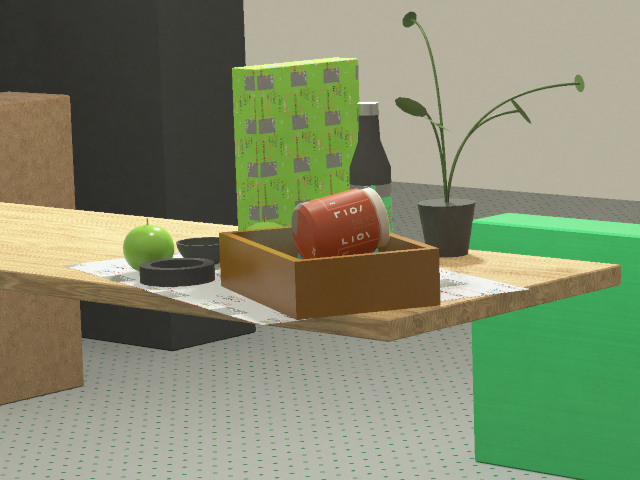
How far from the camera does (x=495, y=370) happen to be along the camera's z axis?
4.98 meters

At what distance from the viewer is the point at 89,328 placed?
6498mm

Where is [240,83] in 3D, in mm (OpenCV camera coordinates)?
(-115, -227, 3702)

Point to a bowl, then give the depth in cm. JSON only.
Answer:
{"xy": [200, 248], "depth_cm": 368.0}

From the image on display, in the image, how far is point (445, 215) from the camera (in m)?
3.69

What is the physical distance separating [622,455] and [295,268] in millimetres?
1717

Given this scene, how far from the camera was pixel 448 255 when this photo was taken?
3.71 m

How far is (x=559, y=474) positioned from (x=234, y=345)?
5.266 feet

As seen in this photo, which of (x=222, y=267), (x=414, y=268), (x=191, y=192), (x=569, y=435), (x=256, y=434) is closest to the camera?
(x=414, y=268)

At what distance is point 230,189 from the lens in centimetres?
640.8

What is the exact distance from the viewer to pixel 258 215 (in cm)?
370.8

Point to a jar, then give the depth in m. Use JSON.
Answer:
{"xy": [341, 224], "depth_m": 3.341}

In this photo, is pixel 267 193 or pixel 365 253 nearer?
pixel 365 253

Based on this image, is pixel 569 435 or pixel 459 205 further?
pixel 569 435

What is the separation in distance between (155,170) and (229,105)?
0.900 feet

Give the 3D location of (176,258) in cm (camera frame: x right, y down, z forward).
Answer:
(-20.4, 2.6, 362.6)

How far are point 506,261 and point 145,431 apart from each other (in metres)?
1.92

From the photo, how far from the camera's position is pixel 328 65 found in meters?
3.77

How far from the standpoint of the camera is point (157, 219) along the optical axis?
4.21 metres
